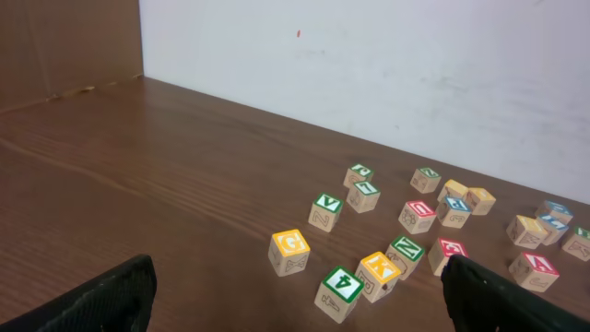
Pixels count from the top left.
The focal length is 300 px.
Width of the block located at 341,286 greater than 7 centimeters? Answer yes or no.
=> No.
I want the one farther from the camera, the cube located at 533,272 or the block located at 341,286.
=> The cube.
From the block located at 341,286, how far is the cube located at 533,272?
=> 23.2 centimeters.
